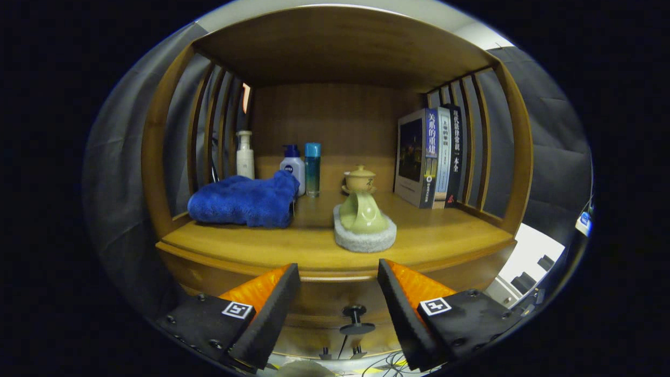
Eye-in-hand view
Tell me how far into the scene the dark blue cap located at 292,151 sits, measured from the camera. [centimetres] Tell me briefly. Maybe 39.9 cm.
Tell me how far into the scene the grey round felt-like coaster located at 365,239 sits, measured from the camera. [centimetres] Tell me briefly. Maybe 17.6 cm.
Tell me how far into the scene pixel 319,309 sits, measured from the camera. [centimetres] Tell me briefly. Maybe 14.1 cm.
Tell me how far into the scene pixel 377,222 sits, measured from the camera. [centimetres] Tell me briefly. Maybe 18.8 cm.
Tell me how far into the scene pixel 310,275 sits, measured from the camera. [centimetres] Tell me briefly. Maybe 14.1 cm.
